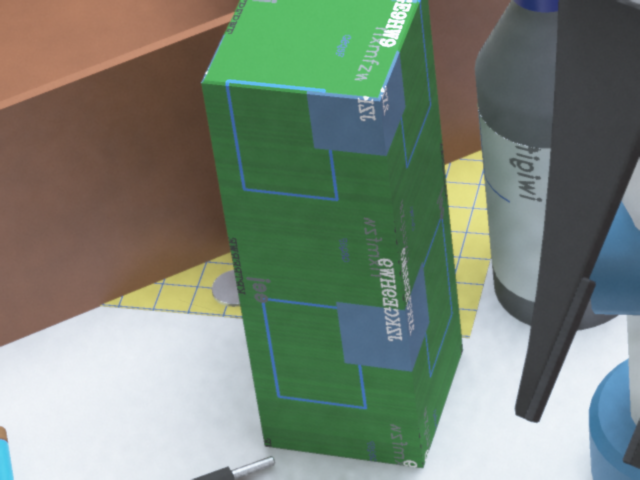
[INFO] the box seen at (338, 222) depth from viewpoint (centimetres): 102.1
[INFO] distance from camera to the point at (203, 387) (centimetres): 114.9
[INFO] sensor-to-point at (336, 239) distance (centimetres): 102.8
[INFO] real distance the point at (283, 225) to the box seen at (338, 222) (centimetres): 2.2
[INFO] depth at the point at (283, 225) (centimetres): 103.0
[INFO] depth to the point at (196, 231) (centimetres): 118.9
